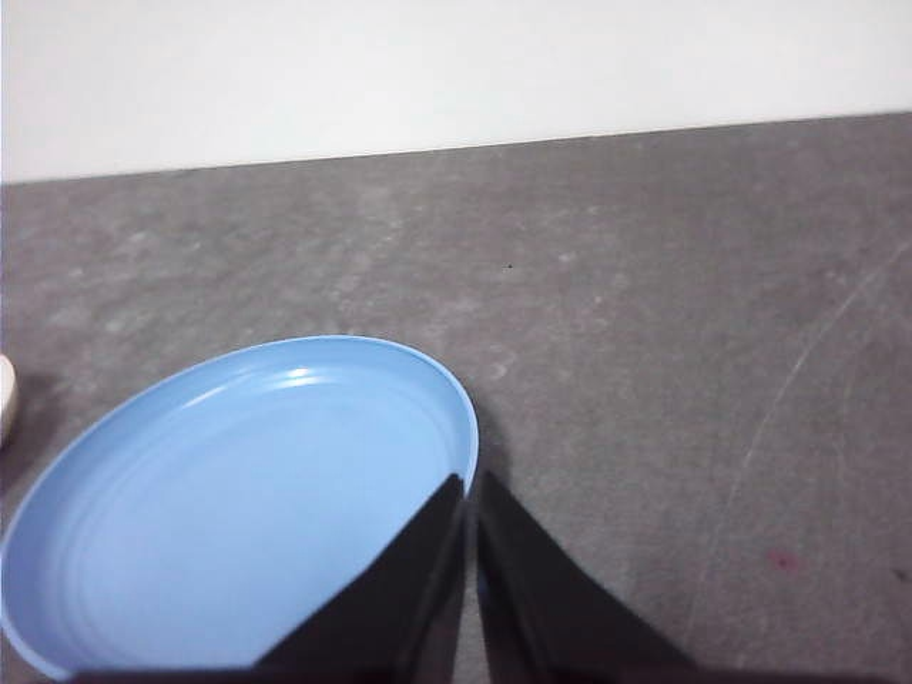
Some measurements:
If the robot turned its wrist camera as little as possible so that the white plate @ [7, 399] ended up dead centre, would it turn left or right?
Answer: left
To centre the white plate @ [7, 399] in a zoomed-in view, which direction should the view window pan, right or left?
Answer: left
